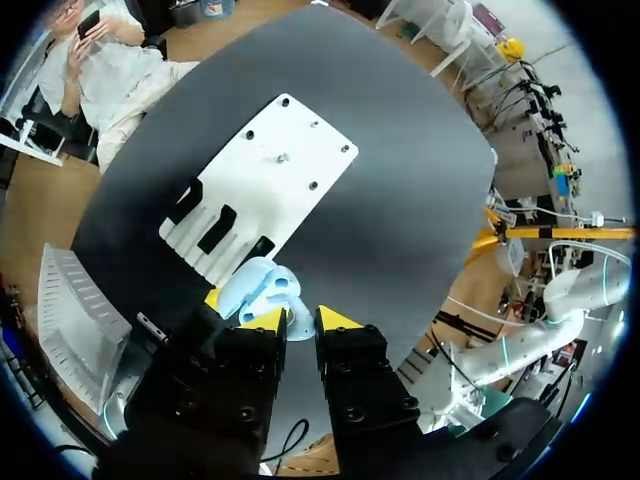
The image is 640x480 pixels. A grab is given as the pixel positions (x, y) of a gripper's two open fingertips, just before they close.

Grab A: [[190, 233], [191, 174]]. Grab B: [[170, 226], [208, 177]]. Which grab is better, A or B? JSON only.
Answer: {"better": "B", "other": "slips"}

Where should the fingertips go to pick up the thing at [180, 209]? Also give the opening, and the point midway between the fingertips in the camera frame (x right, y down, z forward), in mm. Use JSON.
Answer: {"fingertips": [[180, 194], [199, 212]], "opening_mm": 42, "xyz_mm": [-164, -42, 259]}

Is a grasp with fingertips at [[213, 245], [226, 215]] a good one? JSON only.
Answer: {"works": false, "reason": "too_narrow"}

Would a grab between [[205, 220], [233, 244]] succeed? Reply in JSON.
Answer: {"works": true}

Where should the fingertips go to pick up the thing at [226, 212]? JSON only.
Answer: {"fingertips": [[208, 220], [232, 240]]}

